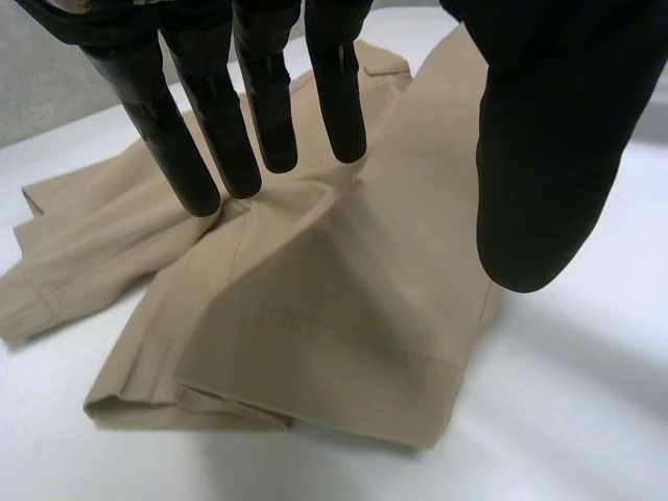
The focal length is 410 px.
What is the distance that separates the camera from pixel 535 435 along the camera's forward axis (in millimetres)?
171

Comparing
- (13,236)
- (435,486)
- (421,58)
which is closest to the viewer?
(435,486)

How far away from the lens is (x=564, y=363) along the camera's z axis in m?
0.192

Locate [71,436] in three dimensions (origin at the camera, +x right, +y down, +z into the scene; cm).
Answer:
(-13.2, 9.2, 20.4)

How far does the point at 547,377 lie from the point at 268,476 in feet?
0.438

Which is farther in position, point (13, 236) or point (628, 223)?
point (13, 236)

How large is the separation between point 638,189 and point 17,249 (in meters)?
0.509

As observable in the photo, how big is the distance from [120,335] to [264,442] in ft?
0.386

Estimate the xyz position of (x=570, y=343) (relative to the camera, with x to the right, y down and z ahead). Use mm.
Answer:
(115, 44, 199)

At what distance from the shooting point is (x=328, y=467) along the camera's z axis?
0.578 feet

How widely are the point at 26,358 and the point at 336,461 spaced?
0.694 ft

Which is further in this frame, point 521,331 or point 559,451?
point 521,331

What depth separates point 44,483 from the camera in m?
0.187

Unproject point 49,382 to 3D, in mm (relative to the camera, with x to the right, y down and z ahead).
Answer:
(-166, 75, 236)

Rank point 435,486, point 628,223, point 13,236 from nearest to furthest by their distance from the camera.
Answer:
point 435,486 → point 628,223 → point 13,236

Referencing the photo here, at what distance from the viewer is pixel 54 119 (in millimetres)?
701

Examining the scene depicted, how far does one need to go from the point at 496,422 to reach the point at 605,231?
0.151 metres

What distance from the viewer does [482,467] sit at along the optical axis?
166 mm

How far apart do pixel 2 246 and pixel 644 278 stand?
508mm

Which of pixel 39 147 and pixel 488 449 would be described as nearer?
pixel 488 449

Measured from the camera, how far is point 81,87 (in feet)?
2.318

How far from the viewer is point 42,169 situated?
21.31 inches

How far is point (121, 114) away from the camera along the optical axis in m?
0.689
